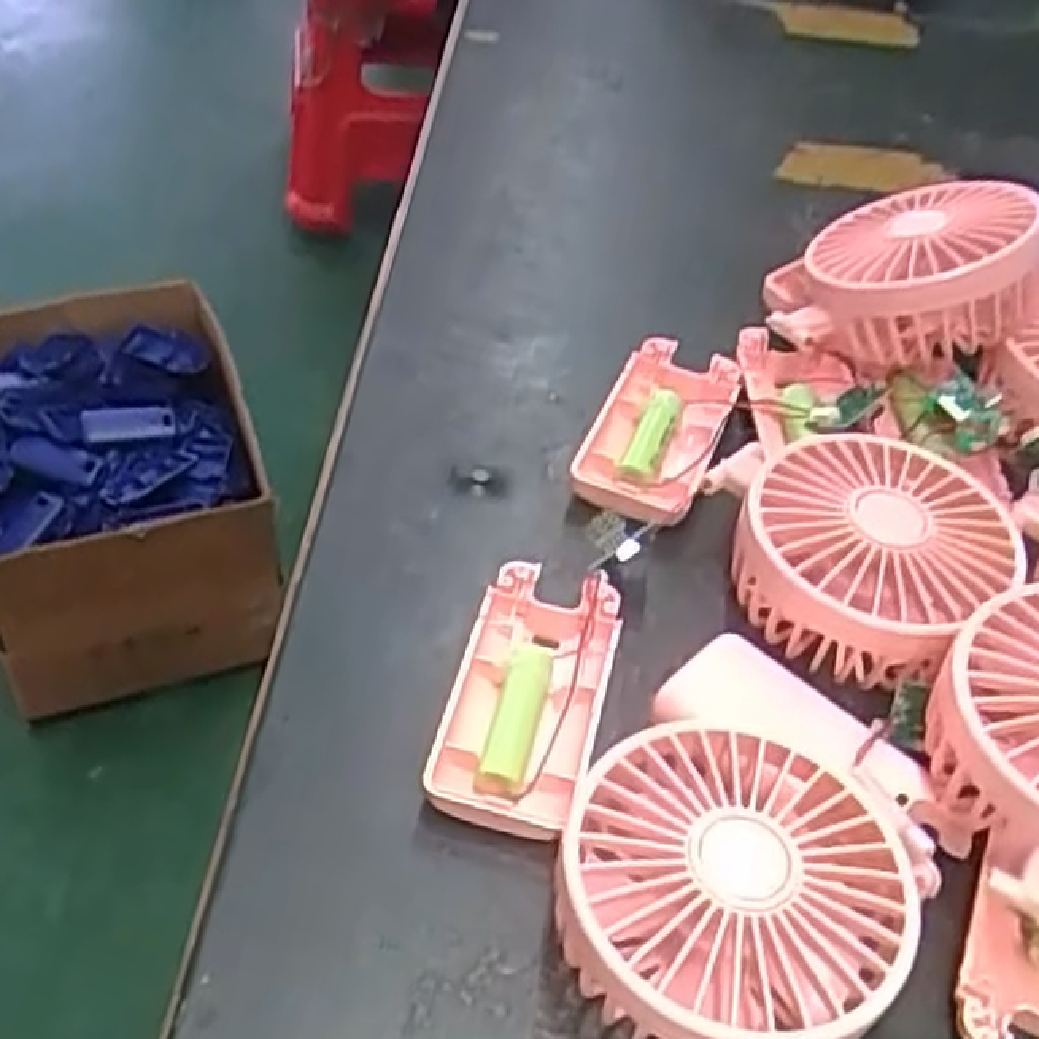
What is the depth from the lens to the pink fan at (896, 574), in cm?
40.3
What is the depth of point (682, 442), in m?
0.451
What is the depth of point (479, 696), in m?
0.361
